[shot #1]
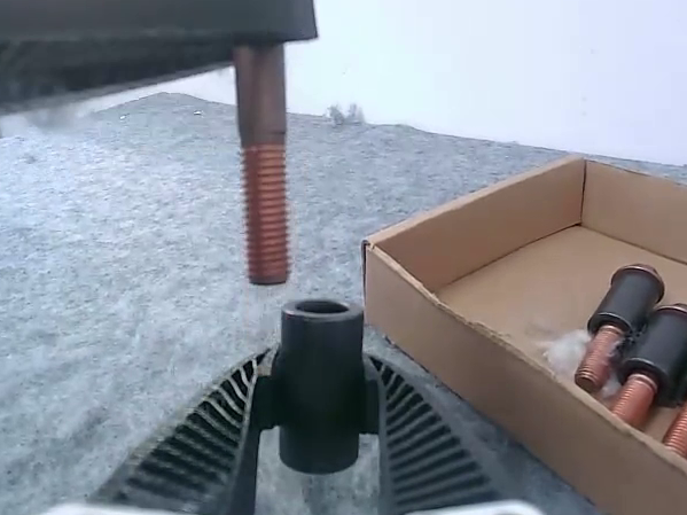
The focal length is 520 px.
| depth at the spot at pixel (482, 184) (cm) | 40 |
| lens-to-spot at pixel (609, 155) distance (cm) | 44 |
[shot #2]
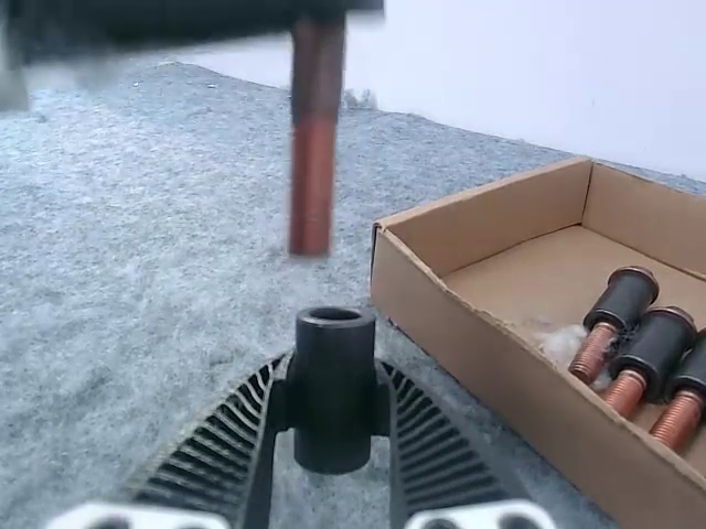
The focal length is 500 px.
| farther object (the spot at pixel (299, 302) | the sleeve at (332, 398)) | spot at pixel (299, 302) |
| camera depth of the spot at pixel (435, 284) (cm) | 19 |
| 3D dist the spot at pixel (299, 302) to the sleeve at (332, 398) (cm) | 13 |
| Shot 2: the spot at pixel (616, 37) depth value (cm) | 39 |
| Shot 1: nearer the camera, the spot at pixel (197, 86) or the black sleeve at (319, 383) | black sleeve at (319, 383) |
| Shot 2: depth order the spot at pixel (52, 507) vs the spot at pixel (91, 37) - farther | spot at pixel (52, 507) |
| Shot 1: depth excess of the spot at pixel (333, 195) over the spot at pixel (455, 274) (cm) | 13 |
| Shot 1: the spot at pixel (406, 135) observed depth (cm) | 52 |
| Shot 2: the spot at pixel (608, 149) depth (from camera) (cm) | 43 |
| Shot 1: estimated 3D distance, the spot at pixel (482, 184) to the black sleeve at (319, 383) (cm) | 31 |
